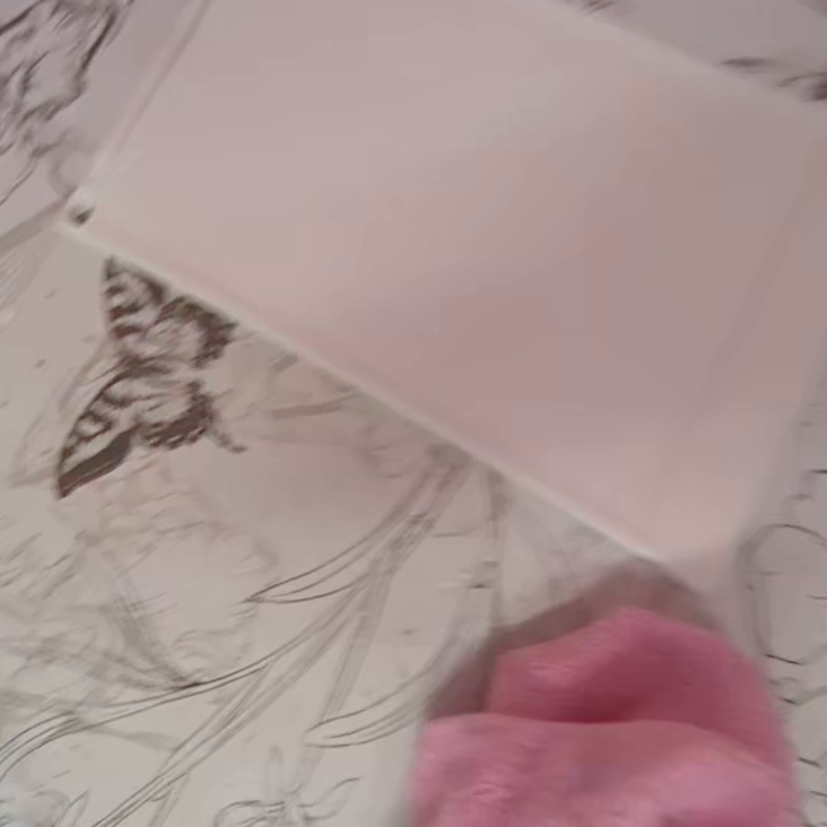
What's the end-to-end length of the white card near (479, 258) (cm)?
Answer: 25.7
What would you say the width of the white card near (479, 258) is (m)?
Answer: 0.152
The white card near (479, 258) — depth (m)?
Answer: 0.260
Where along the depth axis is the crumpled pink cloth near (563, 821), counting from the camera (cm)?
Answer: 18.1
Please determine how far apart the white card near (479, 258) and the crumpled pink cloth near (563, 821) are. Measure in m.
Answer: 0.167
